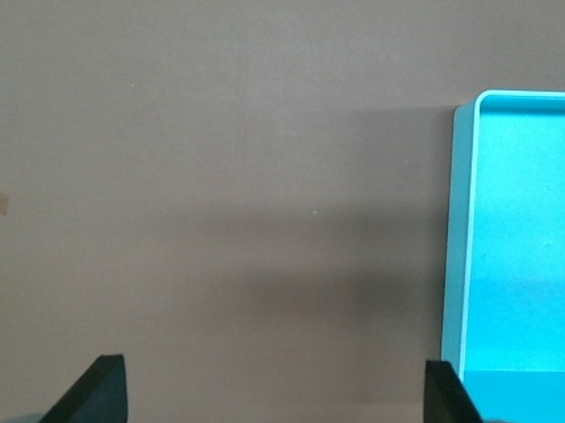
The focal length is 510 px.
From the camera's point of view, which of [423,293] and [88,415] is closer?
[88,415]

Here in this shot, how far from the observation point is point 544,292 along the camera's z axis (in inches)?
21.98

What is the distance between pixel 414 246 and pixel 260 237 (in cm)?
17.1

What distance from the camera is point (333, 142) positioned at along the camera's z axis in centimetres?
54.7

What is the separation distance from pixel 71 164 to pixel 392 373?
42.9 centimetres

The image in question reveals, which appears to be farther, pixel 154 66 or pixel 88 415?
pixel 154 66

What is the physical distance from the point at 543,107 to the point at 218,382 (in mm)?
472

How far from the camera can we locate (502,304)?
1.848 feet

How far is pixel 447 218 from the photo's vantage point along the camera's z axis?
552 mm

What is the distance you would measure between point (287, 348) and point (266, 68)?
0.314 m

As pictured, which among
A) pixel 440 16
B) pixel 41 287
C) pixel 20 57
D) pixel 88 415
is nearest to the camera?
pixel 88 415

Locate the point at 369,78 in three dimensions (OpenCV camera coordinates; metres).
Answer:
(0.094, -0.143, 0.533)

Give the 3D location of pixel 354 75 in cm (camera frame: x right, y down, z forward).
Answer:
(7.7, -14.5, 53.4)

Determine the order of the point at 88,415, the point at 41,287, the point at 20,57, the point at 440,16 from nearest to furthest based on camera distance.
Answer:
1. the point at 88,415
2. the point at 440,16
3. the point at 20,57
4. the point at 41,287

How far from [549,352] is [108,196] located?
0.528m

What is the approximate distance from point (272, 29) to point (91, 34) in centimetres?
19.3

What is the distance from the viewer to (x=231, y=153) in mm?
556

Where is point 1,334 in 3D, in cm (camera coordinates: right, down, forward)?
(-32.1, 14.0, 60.6)

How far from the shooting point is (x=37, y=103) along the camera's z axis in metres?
0.559

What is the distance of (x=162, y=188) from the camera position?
0.567m

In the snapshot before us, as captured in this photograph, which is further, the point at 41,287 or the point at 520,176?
the point at 41,287

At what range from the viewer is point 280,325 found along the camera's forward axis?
1.918 feet

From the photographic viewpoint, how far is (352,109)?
54.0 centimetres
